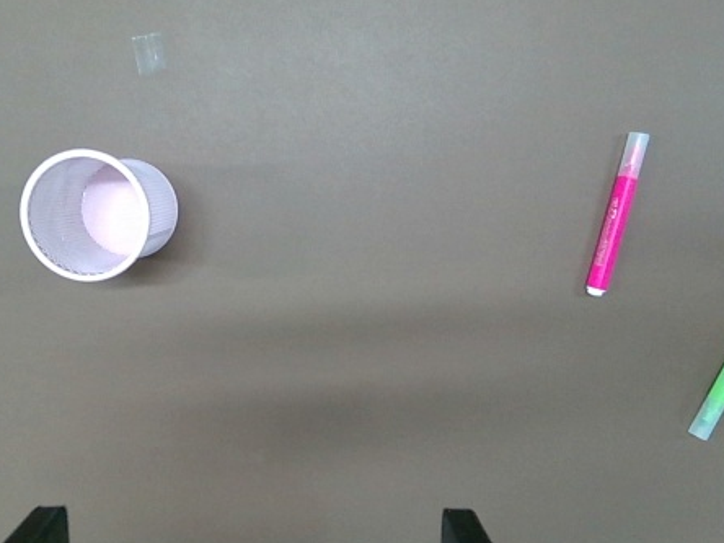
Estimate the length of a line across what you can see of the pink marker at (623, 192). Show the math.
Real span ~ 13.3 cm
Edges: (594, 296), (640, 132)
Span in the image = sqrt((640 - 594)**2 + (296 - 132)**2) = 170 px
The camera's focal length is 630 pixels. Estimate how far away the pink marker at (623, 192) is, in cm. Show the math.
Depth = focal length * real span / span in the image = 630 * 13.3 / 170 = 49.3 cm
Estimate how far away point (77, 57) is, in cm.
50.8
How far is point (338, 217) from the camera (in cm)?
51.9
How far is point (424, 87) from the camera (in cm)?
49.8
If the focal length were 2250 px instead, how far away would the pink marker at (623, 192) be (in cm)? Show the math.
Depth = focal length * real span / span in the image = 2250 * 13.3 / 170 = 176.0 cm
